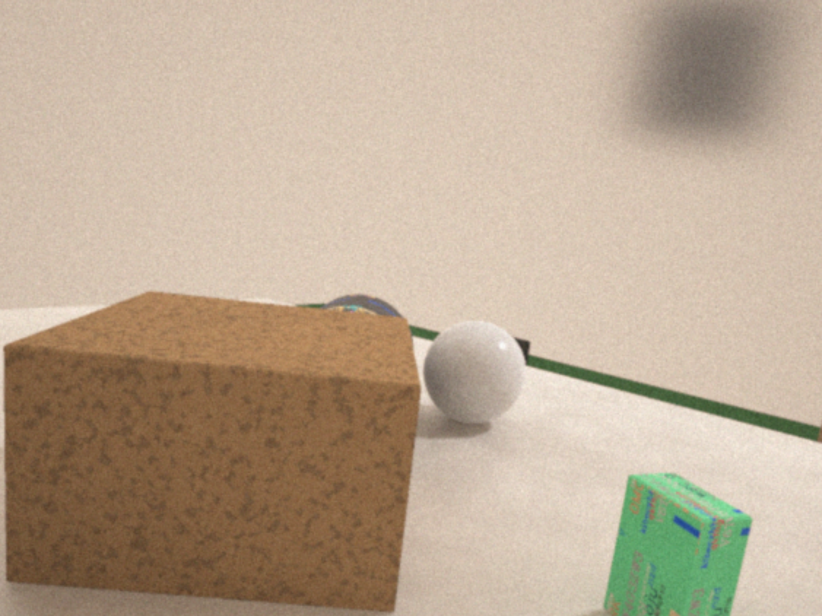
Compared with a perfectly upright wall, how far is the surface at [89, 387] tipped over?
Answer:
Approximately 0°.
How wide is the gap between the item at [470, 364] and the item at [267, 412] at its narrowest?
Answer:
Approximately 2.9 in.
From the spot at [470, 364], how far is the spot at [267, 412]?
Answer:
Approximately 8.4 in.
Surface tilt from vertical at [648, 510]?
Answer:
Approximately 0°.
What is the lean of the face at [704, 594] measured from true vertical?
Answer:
Approximately 0°.
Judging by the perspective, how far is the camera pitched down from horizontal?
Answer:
Approximately 8°.
